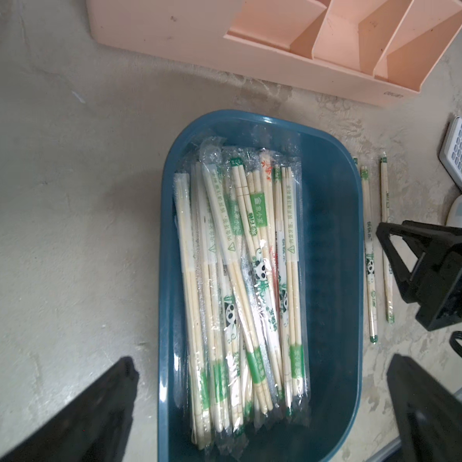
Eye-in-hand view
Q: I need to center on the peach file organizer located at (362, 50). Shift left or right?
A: Right
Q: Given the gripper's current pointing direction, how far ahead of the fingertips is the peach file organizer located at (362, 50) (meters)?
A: 0.246 meters
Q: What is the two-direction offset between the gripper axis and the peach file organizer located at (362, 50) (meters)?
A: 0.096 meters right, 0.118 meters up
